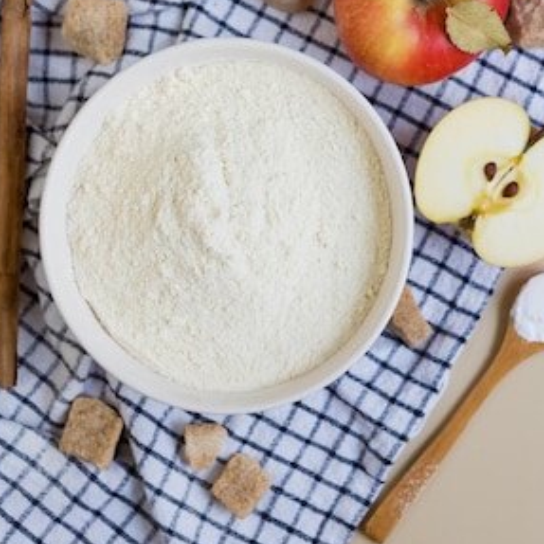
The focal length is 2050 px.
How long is the wooden spoon at (452, 433) in reality? Give it in mm.
=> 135 millimeters
Would the large white bowl at (63, 254) go between two walls 270 millimeters apart? (yes/no)
=> yes
